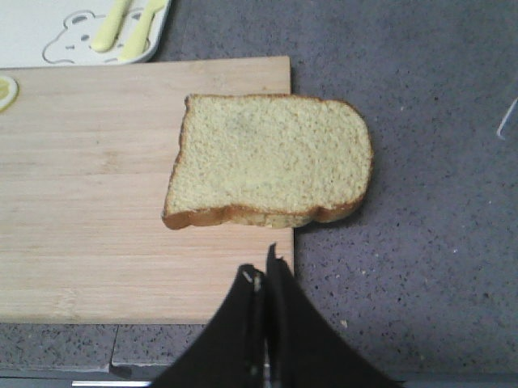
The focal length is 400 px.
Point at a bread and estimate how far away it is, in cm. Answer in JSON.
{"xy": [278, 161], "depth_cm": 27.9}
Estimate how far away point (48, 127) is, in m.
0.34
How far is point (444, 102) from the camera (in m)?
0.34
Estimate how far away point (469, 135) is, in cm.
31.7
